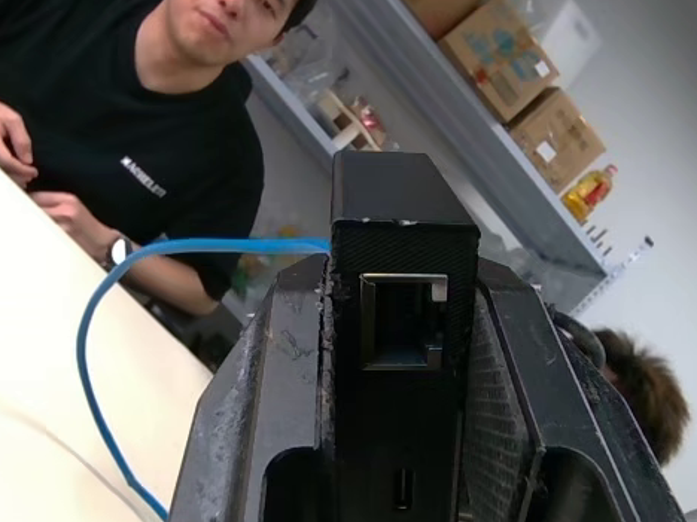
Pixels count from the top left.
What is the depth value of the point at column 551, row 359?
7.1cm.
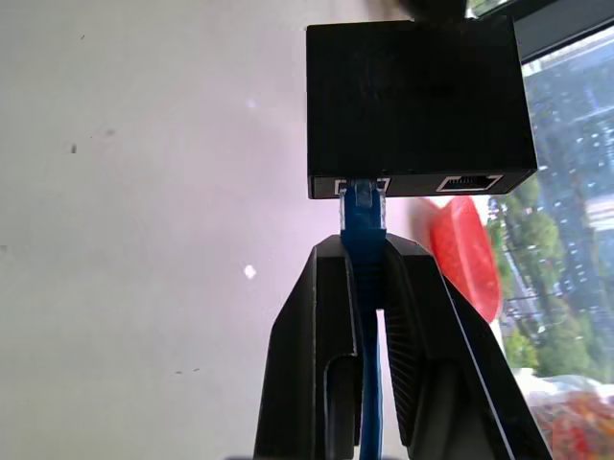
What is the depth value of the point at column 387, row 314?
8.5cm.
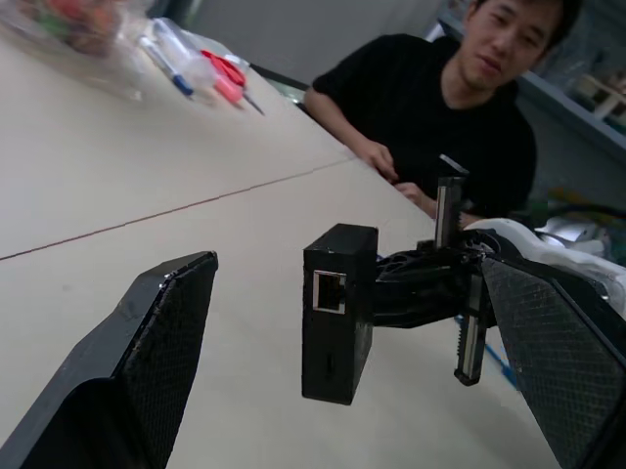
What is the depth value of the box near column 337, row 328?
12.7cm.
